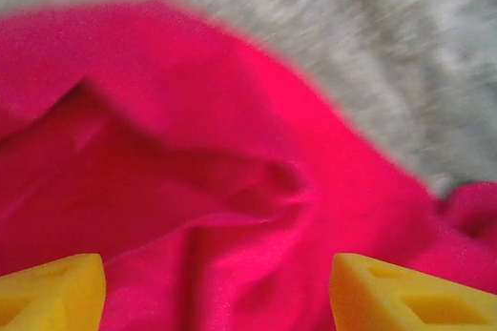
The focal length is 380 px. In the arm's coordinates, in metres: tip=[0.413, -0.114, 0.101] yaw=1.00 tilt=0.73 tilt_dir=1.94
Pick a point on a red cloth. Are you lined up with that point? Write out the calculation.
Red cloth: at (127, 133)
Going straight down, the gripper lands at: (140, 238)
Offset right in the picture ≈ -0.005 m
Offset up in the picture ≈ 0.043 m
Picture right, in the arm's axes = (cos(yaw), sin(yaw)) = (cos(1.00), sin(1.00)) = (0.540, 0.841)
Picture up, in the arm's axes = (-sin(yaw), cos(yaw)) = (-0.841, 0.540)
Move = offset right × picture right + offset up × picture up = -0.005 × (0.540, 0.841) + 0.043 × (-0.841, 0.540) = (-0.039, 0.019) m
Goal = tip + move = (0.413, -0.114) + (-0.039, 0.019) = (0.374, -0.095) m
Distance to move = √((-0.039)² + 0.019²) = 0.043 m
Lined up (within 0.02 m)? 0.043 ≥ 0.02, so no
